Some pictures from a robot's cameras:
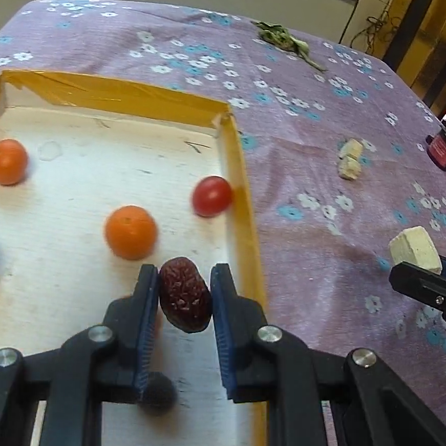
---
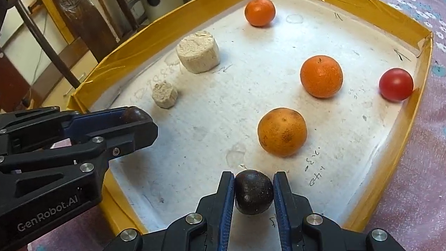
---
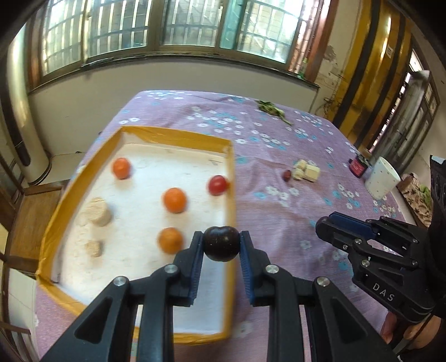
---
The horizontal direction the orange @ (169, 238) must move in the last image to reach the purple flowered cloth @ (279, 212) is right.
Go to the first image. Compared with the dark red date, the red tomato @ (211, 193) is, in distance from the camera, farther.
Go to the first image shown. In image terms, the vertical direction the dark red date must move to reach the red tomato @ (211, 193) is up.
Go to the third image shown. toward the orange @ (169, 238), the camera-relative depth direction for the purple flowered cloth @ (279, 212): closer
